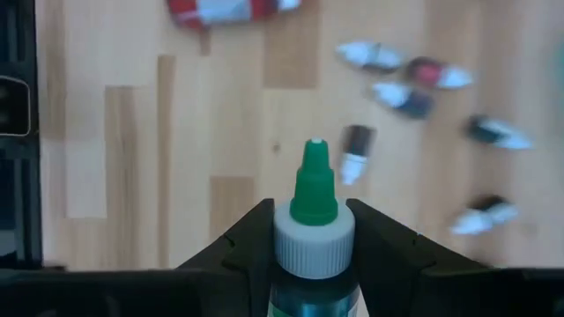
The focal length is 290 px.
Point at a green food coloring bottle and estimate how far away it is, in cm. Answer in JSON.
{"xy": [315, 190], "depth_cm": 8.6}
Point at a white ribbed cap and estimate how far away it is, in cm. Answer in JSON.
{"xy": [315, 239], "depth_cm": 8.3}
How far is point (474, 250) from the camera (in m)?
0.248
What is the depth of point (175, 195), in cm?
24.0
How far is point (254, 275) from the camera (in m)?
0.066
